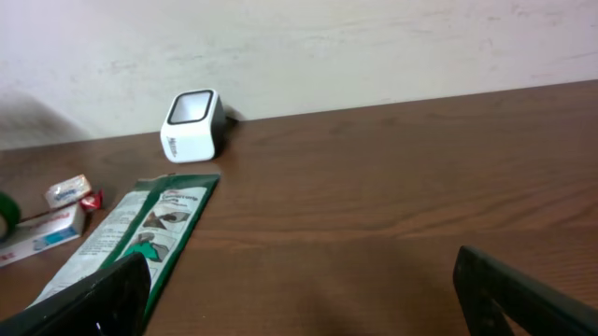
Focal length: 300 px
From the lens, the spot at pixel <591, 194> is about 31.5 cm away.
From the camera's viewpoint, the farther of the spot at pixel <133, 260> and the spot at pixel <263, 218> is the spot at pixel <263, 218>.
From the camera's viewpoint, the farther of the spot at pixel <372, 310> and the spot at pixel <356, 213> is the spot at pixel <356, 213>.
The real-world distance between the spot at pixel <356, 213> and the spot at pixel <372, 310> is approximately 12.0 cm.
